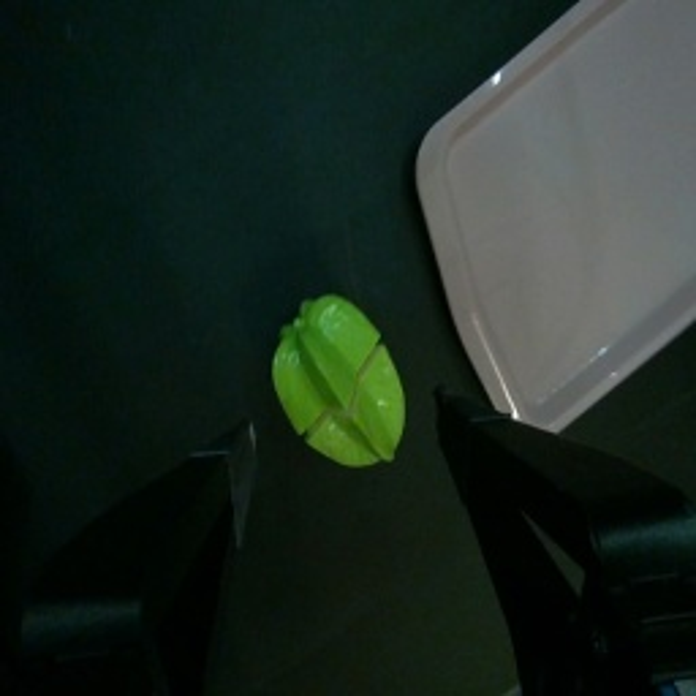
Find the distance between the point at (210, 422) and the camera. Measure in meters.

0.232

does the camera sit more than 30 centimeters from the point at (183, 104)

Nope

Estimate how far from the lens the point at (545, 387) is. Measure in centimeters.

26.0

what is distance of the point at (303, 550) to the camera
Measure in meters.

0.256

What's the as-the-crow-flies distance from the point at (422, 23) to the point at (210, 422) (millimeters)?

191

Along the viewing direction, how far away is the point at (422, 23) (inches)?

8.3

